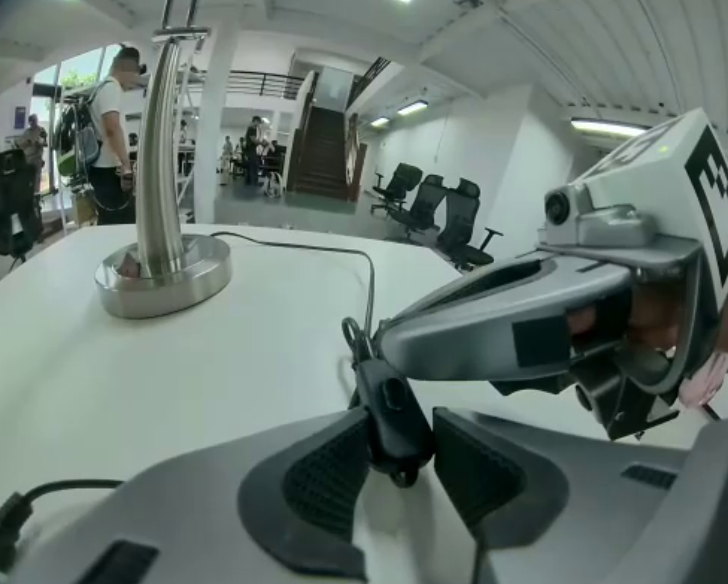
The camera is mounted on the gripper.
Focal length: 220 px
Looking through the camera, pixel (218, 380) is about 13 cm away.
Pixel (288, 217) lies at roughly 312 cm from the camera.
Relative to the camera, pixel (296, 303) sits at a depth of 23 cm.
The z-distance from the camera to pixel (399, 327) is 9 cm.
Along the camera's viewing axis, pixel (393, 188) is 400 cm out.
